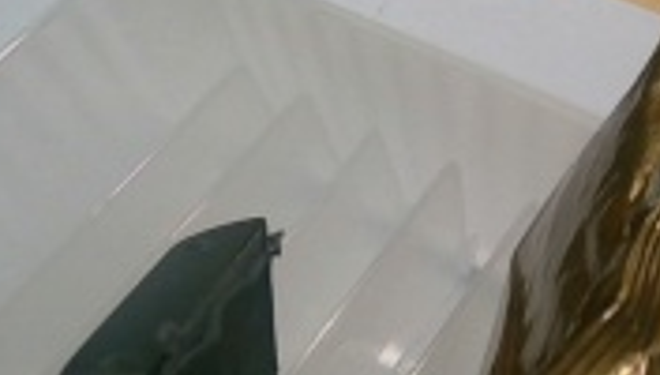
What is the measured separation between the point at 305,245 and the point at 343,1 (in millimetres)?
159

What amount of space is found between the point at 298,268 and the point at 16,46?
101mm

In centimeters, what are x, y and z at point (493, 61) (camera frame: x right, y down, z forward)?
(6.6, -5.1, 32.7)

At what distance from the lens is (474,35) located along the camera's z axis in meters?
0.337

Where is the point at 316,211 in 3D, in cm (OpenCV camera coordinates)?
(-0.3, 0.7, 24.0)

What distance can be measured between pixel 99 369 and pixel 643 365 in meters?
0.052

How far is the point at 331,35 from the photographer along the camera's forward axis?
234 millimetres

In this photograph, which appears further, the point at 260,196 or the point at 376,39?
the point at 260,196

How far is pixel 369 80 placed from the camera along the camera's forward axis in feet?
0.772

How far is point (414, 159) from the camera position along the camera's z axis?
0.795ft

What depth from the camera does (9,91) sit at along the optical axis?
25.1 centimetres

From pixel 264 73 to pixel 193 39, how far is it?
2.5 centimetres

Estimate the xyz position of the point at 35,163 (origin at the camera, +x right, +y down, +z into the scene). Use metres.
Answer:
(-0.087, -0.007, 0.261)

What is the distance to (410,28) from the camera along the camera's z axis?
0.346 m

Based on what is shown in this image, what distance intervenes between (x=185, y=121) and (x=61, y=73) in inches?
1.50

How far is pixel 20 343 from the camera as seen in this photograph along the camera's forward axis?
0.758 feet

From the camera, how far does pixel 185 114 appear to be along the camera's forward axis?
0.280 metres

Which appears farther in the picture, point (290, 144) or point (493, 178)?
point (290, 144)

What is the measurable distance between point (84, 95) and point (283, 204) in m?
0.071

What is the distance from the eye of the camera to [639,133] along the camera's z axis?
0.096 metres
